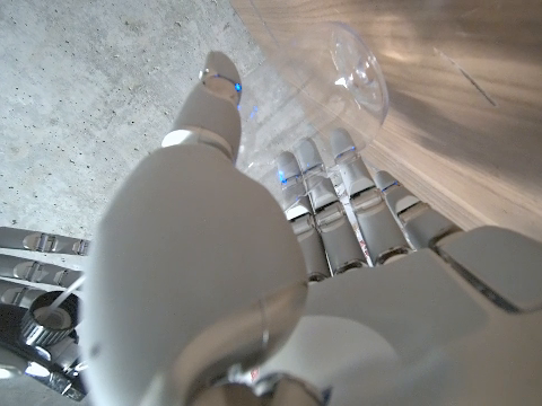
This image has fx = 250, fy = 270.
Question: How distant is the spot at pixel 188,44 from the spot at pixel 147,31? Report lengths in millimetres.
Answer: approx. 78 millimeters

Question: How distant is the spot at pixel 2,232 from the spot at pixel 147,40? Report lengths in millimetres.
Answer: approx. 461 millimeters

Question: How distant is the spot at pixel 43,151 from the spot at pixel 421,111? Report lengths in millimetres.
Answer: approx. 776 millimeters

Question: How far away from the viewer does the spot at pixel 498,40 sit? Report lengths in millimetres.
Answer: approx. 83 millimeters

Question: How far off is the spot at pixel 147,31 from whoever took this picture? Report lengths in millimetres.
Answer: approx. 563 millimeters

